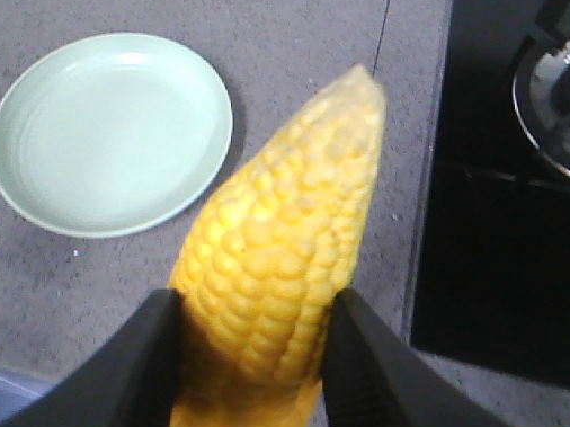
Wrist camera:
Operator: i need the depth for the green plate near column 110, row 130
I need it in cm.
Robot: Somewhere near 46.8 cm.
Operator: Distance of the point at column 37, row 129 from the lens, in cm?
Robot: Approximately 46.3 cm.
Operator: Find the depth of the point at column 194, row 143. I need it in cm.
Robot: 46.4 cm from the camera.
Operator: Pick the nearer of the point at column 383, row 358 and the point at column 380, row 206.
Robot: It's the point at column 383, row 358.
Operator: Depth of the point at column 136, row 347 from the viewer, in cm?
Robot: Depth: 8.9 cm.
Operator: How far is the point at column 347, row 390 from me, looking through this camera, in cm?
Robot: 9.9 cm or so.
Operator: Compute the depth of the point at column 167, row 318 in camera coordinates. I need it in cm.
Robot: Approximately 10.0 cm.
